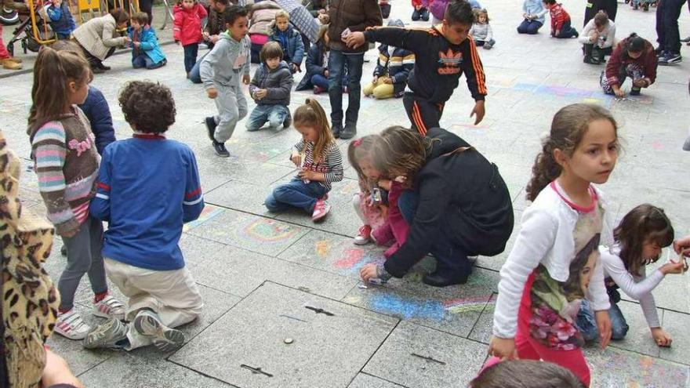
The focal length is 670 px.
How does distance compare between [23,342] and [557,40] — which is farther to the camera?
[557,40]

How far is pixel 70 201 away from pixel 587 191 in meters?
2.44

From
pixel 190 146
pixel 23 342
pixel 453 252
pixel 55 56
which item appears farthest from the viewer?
pixel 190 146

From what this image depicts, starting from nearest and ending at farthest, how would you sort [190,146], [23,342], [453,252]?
[23,342] < [453,252] < [190,146]

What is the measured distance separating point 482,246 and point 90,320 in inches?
90.2

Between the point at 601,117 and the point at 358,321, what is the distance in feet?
6.13

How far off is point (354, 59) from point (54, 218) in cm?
437

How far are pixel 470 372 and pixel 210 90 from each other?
3.97m

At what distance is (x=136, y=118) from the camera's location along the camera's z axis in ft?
10.9

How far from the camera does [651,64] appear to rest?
8.59 metres

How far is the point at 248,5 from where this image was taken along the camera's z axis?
10.9 m

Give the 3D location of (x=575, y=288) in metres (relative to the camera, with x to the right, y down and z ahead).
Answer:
(0.89, 0.37, 2.62)

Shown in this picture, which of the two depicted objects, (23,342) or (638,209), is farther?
(638,209)

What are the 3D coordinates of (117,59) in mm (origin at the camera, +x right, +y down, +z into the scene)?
(-3853, -2268, 11406)

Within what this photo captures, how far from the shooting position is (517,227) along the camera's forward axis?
16.1 ft

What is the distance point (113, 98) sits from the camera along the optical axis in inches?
344

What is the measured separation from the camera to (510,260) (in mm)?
2482

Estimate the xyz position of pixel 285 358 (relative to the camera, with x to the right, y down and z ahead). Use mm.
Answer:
(-302, 830, 3398)

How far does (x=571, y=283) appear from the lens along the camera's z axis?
8.54ft

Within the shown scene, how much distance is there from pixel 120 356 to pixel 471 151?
2.26 meters

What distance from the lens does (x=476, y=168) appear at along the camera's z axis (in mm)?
3941

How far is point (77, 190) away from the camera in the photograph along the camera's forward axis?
3389 millimetres
